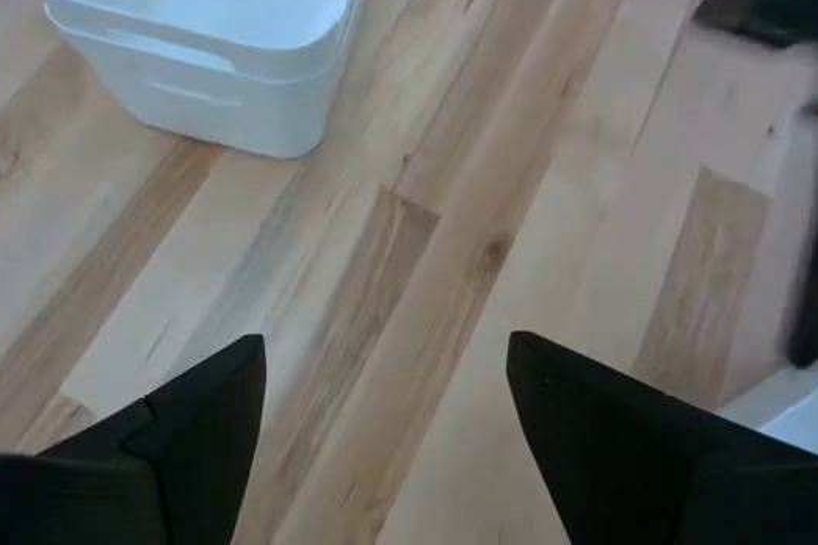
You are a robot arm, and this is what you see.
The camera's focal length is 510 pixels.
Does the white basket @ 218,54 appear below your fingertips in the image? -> No.
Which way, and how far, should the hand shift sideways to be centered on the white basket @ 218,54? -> I need to move sideways to line up with the white basket @ 218,54, and the move is 63 millimeters to the left.
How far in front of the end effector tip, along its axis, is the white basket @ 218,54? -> Along the gripper's pointing direction, the white basket @ 218,54 lies ahead of the fingertips by 139 millimeters.
